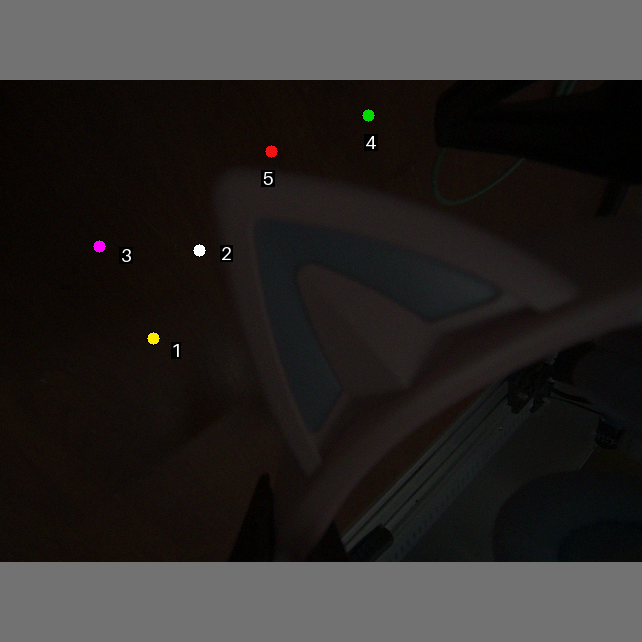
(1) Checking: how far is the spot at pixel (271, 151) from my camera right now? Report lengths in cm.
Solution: 14.6cm
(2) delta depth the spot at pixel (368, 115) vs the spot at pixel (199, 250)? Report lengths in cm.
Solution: 4.0cm
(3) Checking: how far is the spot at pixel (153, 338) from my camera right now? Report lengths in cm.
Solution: 13.3cm
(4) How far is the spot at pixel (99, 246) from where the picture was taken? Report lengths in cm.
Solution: 11.1cm
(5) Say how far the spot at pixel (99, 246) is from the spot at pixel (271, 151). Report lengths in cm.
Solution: 9.6cm
